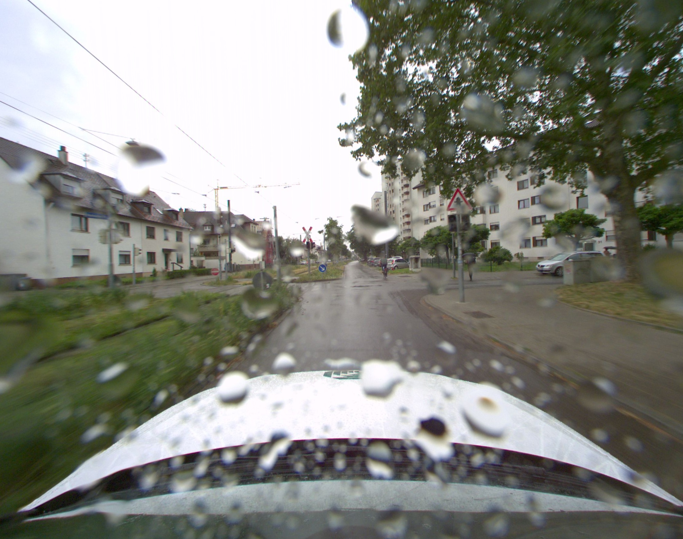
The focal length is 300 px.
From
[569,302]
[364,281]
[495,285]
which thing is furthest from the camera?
[364,281]

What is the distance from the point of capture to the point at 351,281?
22079 mm

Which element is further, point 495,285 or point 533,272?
point 533,272

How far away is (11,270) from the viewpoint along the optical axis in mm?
21299

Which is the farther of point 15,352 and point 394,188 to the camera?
point 394,188

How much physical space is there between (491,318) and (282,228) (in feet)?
58.4

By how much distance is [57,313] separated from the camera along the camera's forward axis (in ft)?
30.8

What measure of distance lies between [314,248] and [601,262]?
53.8ft

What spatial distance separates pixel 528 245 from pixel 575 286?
120 ft

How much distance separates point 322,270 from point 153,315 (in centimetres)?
1427

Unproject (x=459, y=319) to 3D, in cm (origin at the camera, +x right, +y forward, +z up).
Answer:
(287, 724, -119)

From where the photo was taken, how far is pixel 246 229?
57.7 meters

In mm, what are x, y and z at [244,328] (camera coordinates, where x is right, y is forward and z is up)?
(-1768, 5471, -1055)

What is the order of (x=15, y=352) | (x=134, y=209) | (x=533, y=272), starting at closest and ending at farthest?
(x=15, y=352), (x=533, y=272), (x=134, y=209)

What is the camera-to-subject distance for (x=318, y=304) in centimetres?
2238

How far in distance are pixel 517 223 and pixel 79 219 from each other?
166ft

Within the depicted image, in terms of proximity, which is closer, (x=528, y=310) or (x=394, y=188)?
(x=528, y=310)

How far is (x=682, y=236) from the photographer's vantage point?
28.6 metres

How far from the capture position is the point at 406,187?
31.8 ft

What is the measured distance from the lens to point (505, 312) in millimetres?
7618

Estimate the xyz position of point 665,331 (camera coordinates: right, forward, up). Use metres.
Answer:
(5.67, 5.19, -1.07)

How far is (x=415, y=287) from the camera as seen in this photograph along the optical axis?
14.7 metres

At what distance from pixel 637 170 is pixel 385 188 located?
29.9ft
